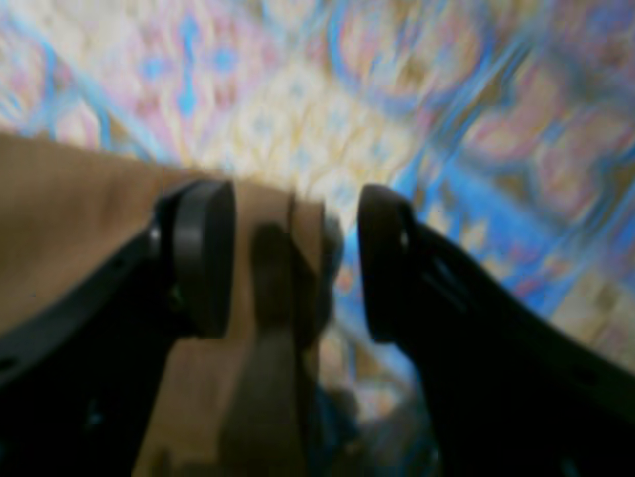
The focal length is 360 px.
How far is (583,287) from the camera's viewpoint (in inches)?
6.52

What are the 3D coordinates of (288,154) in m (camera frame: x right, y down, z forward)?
(-0.015, -0.043, 0.185)

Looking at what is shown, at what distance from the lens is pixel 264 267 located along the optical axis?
167 millimetres

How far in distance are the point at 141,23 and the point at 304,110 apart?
0.385 feet

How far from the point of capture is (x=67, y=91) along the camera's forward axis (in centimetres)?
19.7

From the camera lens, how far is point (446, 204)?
17.6 cm

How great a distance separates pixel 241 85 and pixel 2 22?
0.536 ft

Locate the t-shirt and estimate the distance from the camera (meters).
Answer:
(0, 231), 0.168 meters

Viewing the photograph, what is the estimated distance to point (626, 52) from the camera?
0.20 m

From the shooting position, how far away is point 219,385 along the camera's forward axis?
0.517 feet

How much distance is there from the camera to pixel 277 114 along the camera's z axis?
191 millimetres

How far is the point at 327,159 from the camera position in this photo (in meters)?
0.18

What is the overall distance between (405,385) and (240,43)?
7.76 inches

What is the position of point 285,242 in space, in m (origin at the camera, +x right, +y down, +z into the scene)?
(-0.015, 0.002, 0.169)

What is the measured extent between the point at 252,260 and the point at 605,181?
168mm
